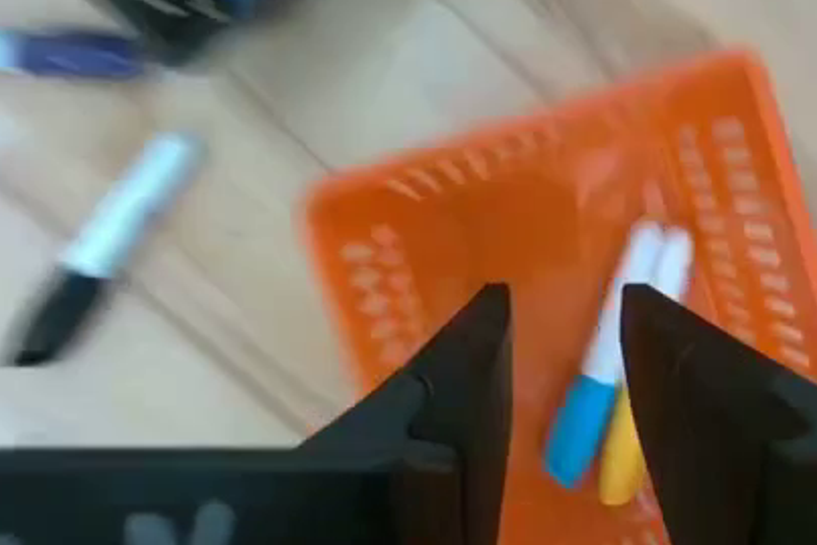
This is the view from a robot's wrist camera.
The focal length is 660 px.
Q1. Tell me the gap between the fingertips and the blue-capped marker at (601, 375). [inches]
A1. 4.1

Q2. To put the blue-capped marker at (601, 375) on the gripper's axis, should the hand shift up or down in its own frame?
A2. down

